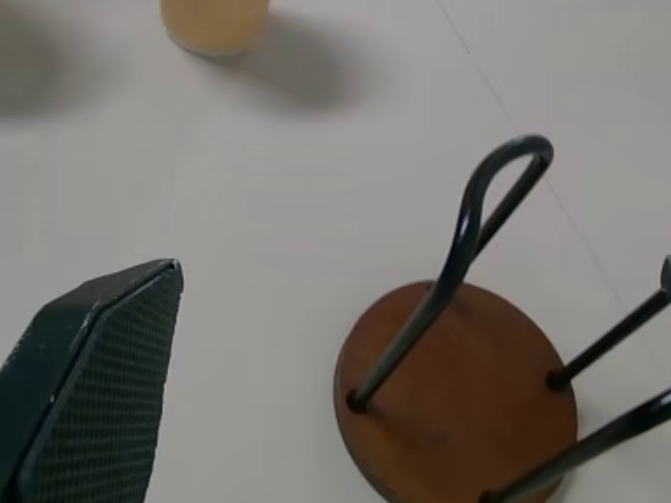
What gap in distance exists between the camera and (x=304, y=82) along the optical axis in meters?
0.365

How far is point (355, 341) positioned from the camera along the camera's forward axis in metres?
0.294

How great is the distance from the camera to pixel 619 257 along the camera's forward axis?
355 millimetres

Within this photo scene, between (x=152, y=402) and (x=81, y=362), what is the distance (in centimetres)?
2.2

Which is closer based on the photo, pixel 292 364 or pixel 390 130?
pixel 292 364

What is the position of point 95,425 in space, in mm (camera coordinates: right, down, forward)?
(-25, 18, 72)

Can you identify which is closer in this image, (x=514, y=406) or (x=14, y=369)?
(x=14, y=369)

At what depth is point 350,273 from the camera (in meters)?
0.315

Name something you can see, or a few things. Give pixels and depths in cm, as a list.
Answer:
- holder (462, 393): 29.3 cm

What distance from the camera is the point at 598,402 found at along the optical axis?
1.020 feet

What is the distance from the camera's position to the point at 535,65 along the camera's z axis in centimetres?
41.2

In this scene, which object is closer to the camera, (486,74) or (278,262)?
(278,262)

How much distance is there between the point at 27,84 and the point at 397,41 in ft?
0.658

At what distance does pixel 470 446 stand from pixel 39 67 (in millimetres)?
264

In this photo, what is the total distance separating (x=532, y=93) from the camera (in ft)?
1.314

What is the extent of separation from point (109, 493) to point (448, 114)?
329mm

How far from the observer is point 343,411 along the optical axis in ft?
0.917

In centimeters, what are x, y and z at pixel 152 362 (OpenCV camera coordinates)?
(-2.4, 1.4, 9.1)
